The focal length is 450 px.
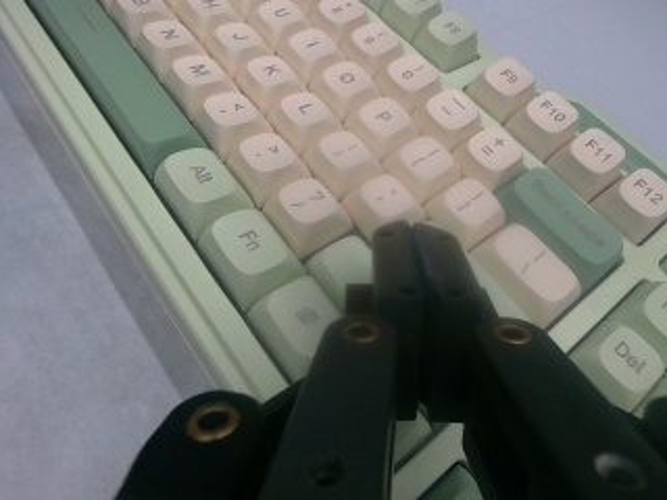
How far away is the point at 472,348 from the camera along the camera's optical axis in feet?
0.229

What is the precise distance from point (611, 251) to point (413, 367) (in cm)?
7.5

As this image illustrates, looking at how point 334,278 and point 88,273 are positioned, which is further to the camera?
point 88,273

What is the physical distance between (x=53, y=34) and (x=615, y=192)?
0.179m

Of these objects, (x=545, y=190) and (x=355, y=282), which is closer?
(x=355, y=282)

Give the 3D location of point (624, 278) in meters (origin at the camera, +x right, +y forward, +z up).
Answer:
(0.082, 0.120, -0.008)

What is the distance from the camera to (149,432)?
11.2 centimetres

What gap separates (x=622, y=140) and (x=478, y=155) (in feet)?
0.201

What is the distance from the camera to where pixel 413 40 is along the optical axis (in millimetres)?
162

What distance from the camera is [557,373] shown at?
5.9 centimetres

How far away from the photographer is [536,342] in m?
0.066

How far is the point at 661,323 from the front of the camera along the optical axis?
106 mm

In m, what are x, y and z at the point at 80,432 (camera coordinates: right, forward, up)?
(-0.058, 0.110, -0.042)

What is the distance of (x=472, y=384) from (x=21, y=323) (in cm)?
11.3

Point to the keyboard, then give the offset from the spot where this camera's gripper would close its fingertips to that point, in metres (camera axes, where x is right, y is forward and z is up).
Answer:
[349,126], offset (-0.013, 0.028, 0.045)

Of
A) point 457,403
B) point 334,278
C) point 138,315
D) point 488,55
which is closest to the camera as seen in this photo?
point 457,403

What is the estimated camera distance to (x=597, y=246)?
0.116 metres

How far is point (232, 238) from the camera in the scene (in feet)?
0.360
